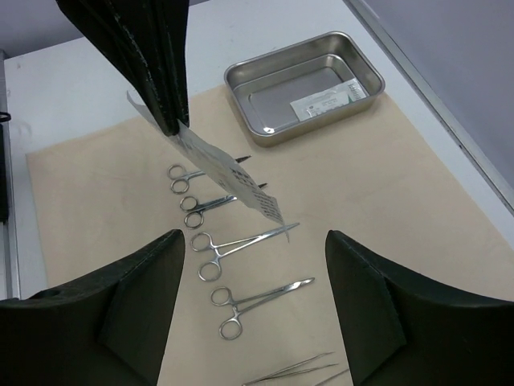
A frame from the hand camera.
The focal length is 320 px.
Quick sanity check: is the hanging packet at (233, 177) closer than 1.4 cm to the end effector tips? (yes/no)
No
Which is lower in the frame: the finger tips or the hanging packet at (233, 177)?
The finger tips
